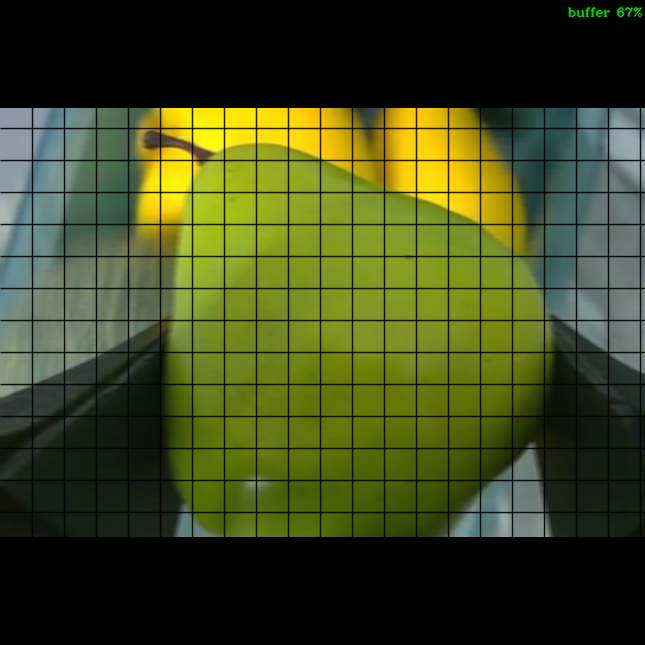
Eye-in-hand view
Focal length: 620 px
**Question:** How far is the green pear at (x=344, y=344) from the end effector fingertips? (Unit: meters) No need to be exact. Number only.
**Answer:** 0.05

